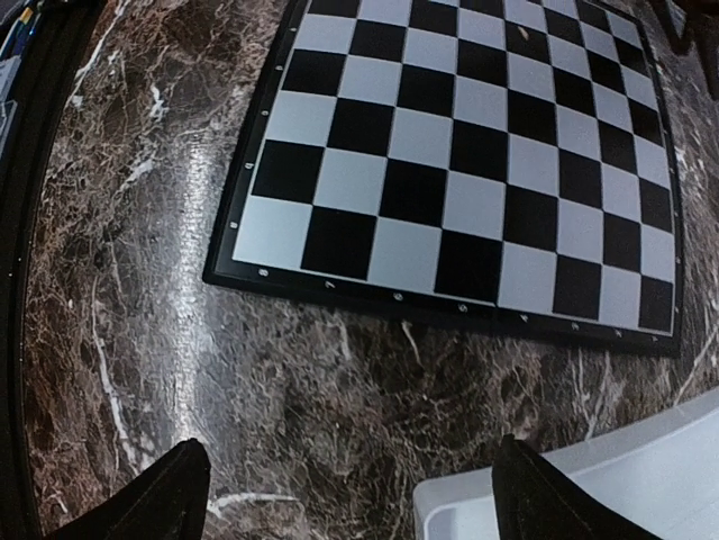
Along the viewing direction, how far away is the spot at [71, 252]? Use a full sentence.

The spot at [71, 252] appears at a camera distance of 0.191 m.

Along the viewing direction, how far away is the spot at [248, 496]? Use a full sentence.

The spot at [248, 496] appears at a camera distance of 0.174 m.

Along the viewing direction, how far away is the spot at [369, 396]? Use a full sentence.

The spot at [369, 396] appears at a camera distance of 0.184 m.

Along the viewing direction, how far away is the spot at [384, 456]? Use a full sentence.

The spot at [384, 456] appears at a camera distance of 0.179 m.

